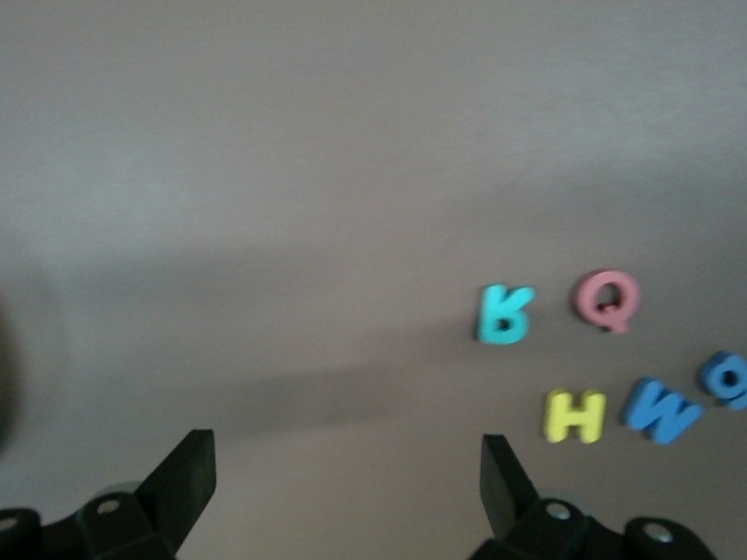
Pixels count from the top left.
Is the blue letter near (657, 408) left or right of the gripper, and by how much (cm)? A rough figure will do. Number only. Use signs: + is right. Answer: +18
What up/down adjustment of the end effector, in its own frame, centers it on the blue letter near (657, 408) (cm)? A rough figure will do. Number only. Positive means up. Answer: -2
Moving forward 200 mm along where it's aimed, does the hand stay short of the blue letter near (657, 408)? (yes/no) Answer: no
